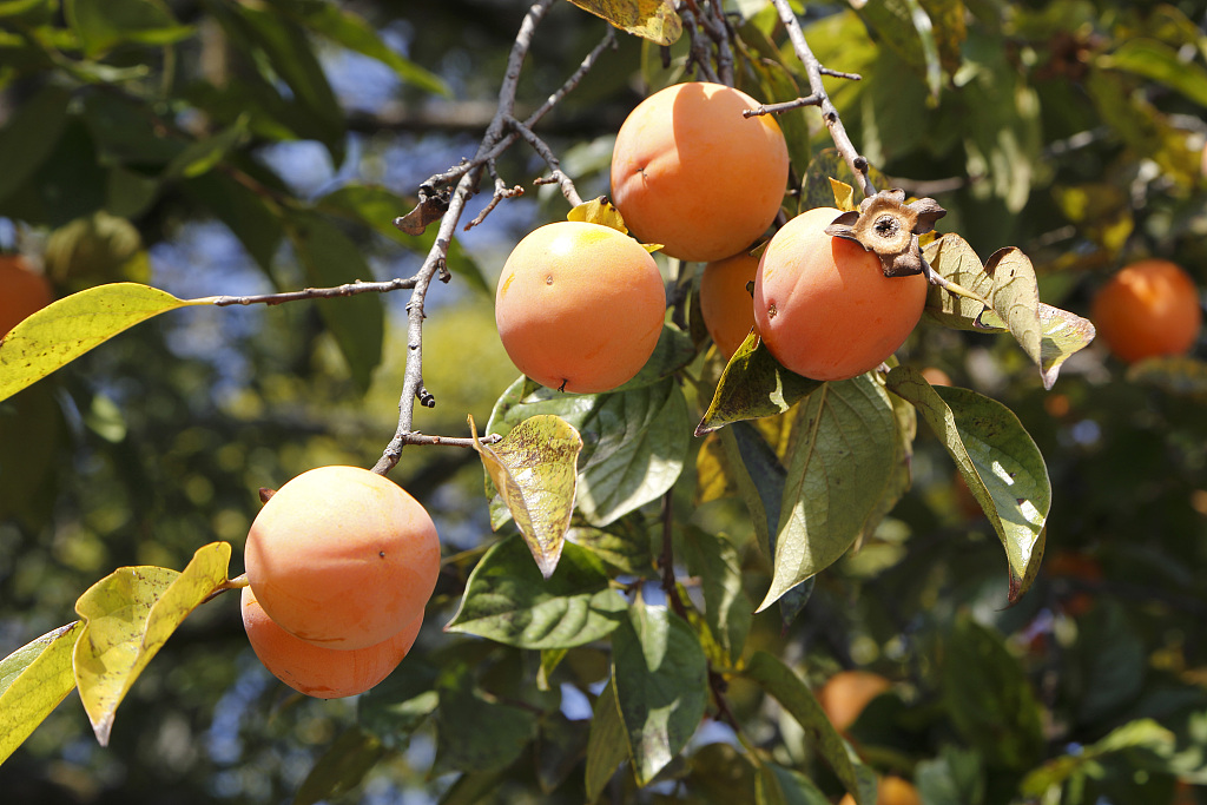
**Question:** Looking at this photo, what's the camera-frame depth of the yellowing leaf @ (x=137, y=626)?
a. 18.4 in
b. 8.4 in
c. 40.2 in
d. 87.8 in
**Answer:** a

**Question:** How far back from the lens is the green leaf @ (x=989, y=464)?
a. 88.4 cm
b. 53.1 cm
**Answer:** b

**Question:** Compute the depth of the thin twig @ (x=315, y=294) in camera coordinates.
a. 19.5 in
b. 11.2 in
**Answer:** a

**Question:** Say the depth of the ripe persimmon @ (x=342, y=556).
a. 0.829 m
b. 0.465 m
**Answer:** b

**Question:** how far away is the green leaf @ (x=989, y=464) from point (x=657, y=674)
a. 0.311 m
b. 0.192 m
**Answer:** b

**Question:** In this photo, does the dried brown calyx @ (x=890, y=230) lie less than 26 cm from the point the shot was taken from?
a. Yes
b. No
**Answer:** b

